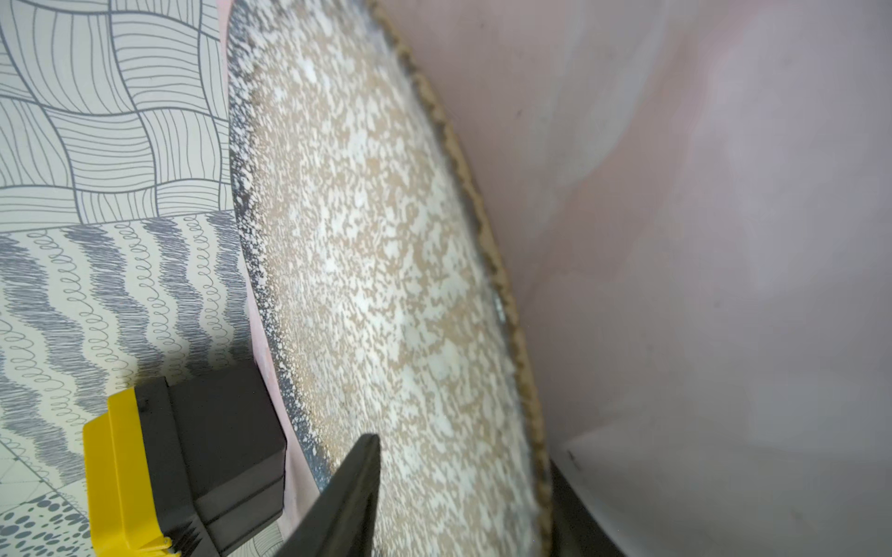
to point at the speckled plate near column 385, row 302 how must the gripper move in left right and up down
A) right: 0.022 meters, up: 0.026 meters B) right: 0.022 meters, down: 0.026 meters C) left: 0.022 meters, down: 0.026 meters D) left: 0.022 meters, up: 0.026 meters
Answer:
D) left: 0.022 meters, up: 0.026 meters
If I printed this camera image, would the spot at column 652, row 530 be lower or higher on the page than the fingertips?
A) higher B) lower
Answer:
B) lower
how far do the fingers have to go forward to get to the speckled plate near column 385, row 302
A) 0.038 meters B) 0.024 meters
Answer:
A) 0.038 meters
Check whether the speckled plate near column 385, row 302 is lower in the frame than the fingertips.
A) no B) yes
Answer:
A) no
